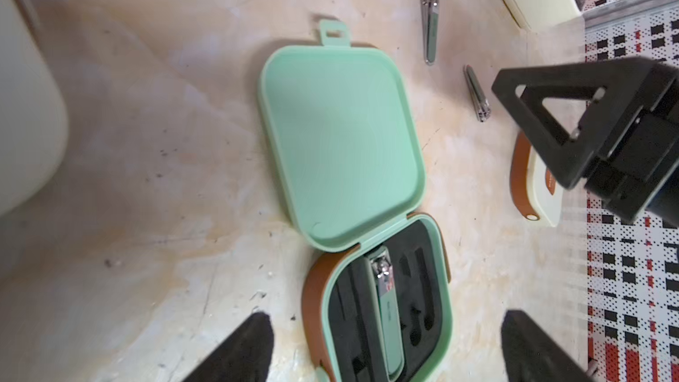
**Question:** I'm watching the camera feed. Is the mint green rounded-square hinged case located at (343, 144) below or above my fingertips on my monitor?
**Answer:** above

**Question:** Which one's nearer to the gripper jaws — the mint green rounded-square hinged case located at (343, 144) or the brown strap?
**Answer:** mint green rounded-square hinged case

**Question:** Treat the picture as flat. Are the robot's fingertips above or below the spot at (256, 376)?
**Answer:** above

